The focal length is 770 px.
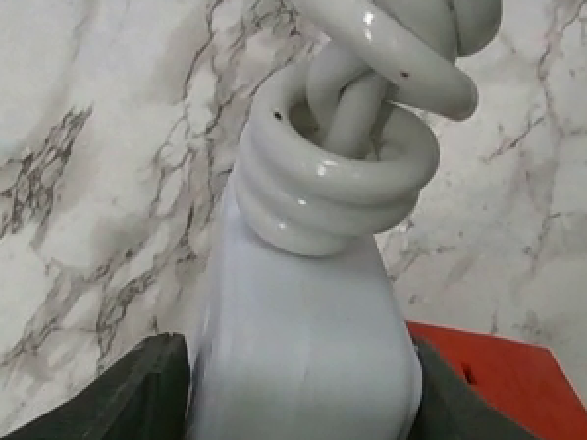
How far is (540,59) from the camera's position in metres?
0.37

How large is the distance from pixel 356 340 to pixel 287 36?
29.4 centimetres

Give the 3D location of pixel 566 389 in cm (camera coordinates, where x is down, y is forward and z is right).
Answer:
(3.6, 15.8, 5.7)

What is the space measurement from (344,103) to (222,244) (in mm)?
31

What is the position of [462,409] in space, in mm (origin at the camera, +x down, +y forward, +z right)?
(26, 103, 23)

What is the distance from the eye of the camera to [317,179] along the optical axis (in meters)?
0.12

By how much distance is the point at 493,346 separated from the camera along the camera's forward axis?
16.6 cm

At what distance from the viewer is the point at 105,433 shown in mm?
95

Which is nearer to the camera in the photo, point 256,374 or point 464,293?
point 256,374

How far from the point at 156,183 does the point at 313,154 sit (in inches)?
10.17

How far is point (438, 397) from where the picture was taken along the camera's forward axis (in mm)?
108

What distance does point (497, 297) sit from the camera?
1.106 ft

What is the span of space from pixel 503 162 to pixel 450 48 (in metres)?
0.26

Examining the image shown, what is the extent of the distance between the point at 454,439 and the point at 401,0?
2.34 inches

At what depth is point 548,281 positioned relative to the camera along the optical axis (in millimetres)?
337

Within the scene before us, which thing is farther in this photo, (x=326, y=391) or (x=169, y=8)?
(x=169, y=8)

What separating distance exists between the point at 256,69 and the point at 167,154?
0.06m

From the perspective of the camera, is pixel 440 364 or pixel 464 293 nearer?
pixel 440 364

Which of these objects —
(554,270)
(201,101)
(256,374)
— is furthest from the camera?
(201,101)

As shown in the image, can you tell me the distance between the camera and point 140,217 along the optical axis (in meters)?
0.36

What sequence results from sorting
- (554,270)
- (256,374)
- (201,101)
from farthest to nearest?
1. (201,101)
2. (554,270)
3. (256,374)

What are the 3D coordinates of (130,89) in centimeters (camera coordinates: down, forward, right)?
(-6.4, 38.5, -8.0)

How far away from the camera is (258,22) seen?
390 millimetres
